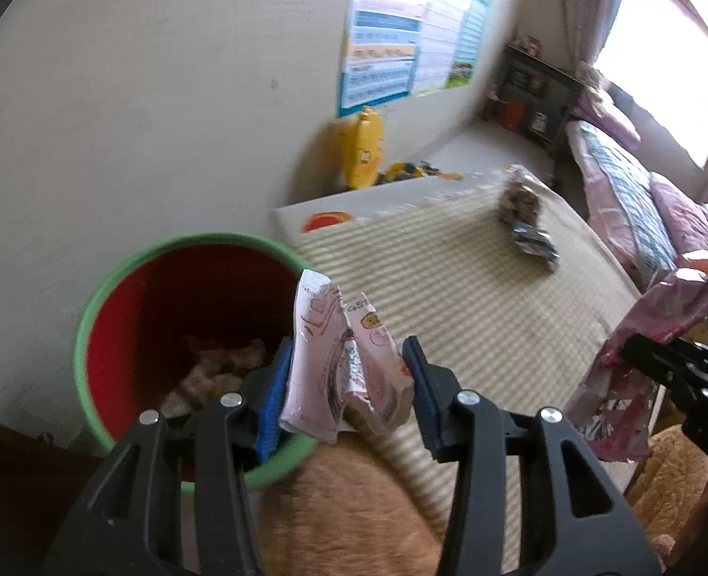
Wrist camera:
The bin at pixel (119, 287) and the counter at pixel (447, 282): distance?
The distance from the bin at pixel (119, 287) to the counter at pixel (447, 282) is 345 mm.
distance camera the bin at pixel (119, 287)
In camera coordinates, the bin at pixel (119, 287) has a depth of 217 mm.
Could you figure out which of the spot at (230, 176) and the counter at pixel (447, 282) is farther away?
For the spot at (230, 176) versus the counter at pixel (447, 282), the deeper object is the spot at (230, 176).
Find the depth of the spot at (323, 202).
The spot at (323, 202) lies at roughly 351 mm from the camera.
